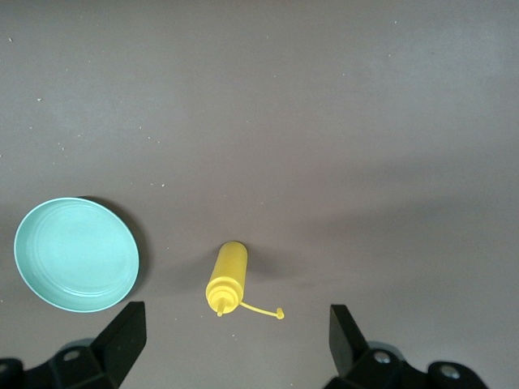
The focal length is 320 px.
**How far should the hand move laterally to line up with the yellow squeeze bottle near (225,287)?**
0.031 meters to the left

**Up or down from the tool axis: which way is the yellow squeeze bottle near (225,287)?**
down

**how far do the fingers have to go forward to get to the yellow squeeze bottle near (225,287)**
0.212 meters

